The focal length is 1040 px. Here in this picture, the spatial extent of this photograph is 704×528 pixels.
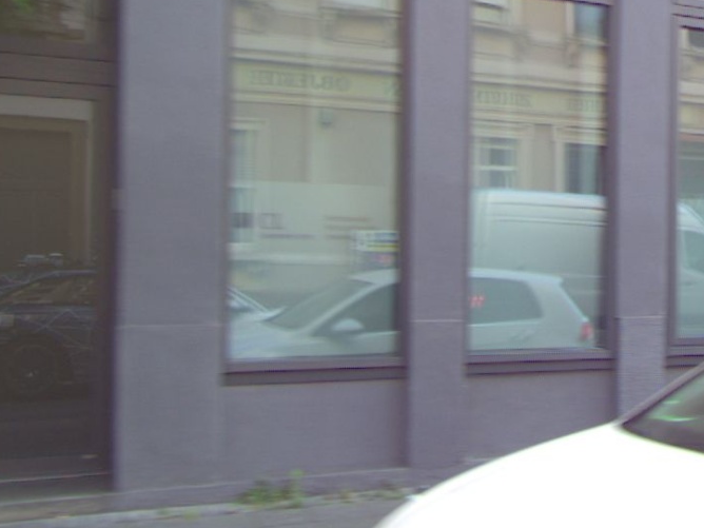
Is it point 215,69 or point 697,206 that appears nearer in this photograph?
point 215,69

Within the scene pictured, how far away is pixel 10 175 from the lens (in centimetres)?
637

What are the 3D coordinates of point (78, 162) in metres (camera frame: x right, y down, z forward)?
(-1.49, -0.55, 6.40)

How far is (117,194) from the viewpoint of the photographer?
5956 millimetres

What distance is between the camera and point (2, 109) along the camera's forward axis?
6.36 m

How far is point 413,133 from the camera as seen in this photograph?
6319mm

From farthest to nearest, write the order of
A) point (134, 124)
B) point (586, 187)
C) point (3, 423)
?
point (586, 187) > point (3, 423) > point (134, 124)

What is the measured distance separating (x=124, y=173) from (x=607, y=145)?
299cm

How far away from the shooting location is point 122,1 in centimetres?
592

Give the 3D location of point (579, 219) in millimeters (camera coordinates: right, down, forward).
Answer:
(1569, -292, 7025)

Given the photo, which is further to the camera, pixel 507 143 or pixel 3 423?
pixel 507 143

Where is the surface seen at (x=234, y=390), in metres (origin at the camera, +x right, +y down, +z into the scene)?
(-0.61, 0.68, 6.17)

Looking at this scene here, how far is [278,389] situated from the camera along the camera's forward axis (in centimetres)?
621

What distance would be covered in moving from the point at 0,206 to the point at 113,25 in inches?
47.7

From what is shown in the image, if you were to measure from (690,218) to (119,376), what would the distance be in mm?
3961

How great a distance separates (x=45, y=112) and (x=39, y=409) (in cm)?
162

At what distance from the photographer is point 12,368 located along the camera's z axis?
6.39m

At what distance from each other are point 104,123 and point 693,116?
4151 millimetres

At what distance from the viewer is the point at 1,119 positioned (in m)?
6.33

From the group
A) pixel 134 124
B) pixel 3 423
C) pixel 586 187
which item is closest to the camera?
pixel 134 124

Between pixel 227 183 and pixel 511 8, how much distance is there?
242 cm

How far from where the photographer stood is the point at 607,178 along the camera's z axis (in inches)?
259

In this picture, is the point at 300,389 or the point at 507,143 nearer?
the point at 300,389
